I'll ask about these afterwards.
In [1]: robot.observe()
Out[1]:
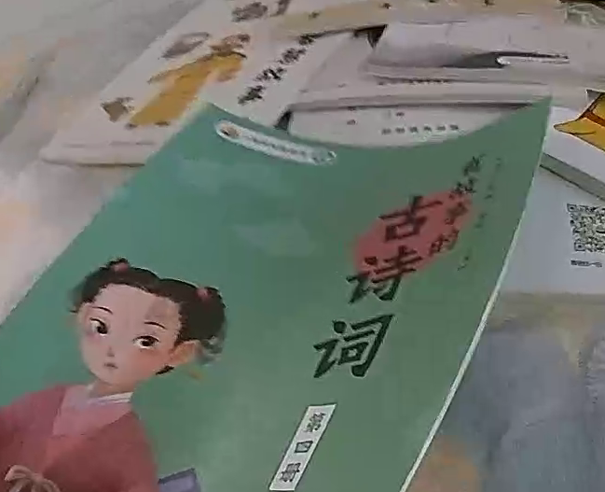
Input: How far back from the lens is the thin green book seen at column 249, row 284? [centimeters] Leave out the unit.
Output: 16.9
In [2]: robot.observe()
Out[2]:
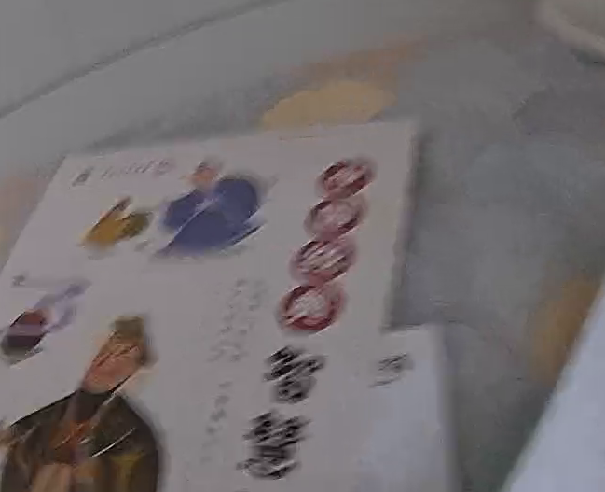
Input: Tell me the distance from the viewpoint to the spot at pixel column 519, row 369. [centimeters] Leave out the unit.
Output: 14.0
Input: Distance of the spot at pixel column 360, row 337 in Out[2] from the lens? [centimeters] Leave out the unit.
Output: 15.7
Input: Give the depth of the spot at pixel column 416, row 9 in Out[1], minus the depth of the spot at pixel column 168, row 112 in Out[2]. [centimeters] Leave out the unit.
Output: 8.1
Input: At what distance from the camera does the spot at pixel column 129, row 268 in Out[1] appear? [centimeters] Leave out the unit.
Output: 17.8
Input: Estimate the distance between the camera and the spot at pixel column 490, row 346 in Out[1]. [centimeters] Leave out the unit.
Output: 18.8
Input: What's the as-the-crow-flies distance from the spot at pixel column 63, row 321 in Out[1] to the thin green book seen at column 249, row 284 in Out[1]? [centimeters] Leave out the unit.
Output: 5.8
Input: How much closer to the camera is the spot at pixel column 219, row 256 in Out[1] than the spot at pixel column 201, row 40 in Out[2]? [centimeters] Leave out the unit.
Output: 11.9
